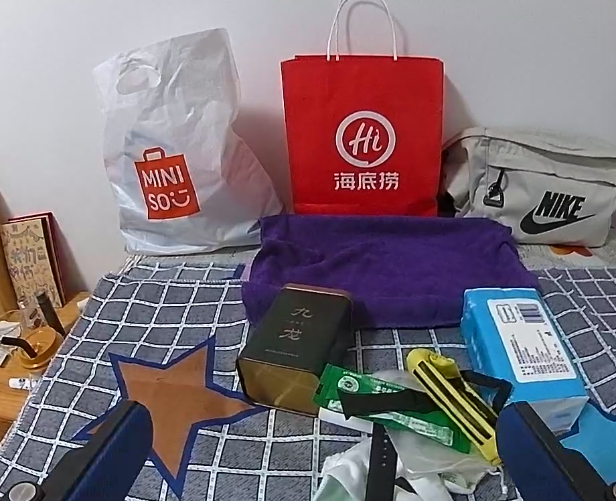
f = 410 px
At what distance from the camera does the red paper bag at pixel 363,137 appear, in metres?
0.575
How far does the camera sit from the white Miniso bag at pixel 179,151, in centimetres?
50.9
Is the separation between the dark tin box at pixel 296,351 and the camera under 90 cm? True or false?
true
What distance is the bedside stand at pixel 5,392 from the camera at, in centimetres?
58.9
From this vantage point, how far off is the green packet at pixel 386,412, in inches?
11.2
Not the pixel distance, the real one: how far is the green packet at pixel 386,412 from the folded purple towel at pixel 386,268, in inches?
11.5
